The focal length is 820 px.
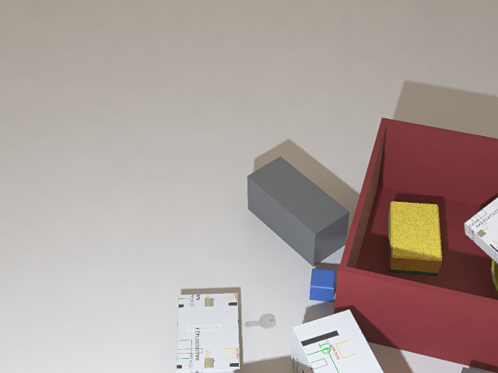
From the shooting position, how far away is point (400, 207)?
1062 mm

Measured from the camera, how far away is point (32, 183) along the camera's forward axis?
1.151 metres

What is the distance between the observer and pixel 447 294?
2.826ft

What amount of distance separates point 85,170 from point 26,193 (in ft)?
0.289

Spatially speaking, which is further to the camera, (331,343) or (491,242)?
(491,242)

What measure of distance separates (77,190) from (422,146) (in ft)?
1.550

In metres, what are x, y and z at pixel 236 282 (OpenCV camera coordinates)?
(-0.015, 0.120, 1.026)

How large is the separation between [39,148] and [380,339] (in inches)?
22.58

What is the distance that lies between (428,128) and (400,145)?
4.7cm

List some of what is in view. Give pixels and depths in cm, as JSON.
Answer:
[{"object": "block", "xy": [297, 210], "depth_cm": 102.2}]

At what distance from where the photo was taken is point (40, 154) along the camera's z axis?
1.193 meters

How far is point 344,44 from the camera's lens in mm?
1368

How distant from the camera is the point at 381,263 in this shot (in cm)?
104.0

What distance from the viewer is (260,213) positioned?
1088 mm

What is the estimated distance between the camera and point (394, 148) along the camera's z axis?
42.44 inches

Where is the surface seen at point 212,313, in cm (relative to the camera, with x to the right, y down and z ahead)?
(-4.2, 14.9, 96.1)

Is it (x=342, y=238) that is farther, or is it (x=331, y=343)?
(x=342, y=238)
